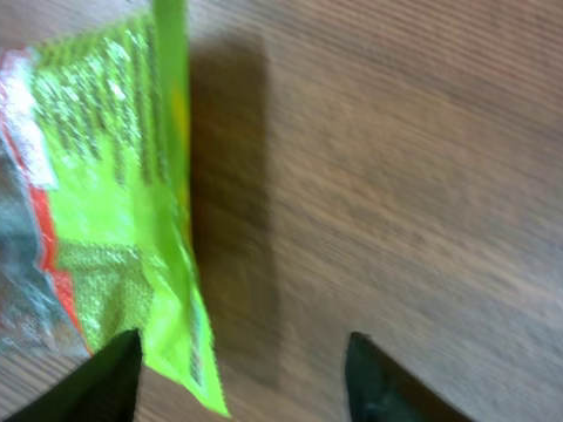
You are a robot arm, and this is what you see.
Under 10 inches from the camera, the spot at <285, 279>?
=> yes
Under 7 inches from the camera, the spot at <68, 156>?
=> yes
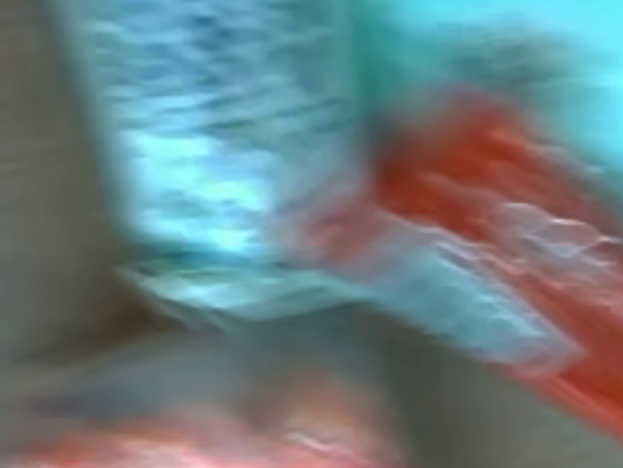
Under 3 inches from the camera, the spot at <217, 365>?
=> no
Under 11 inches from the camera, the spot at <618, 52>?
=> yes
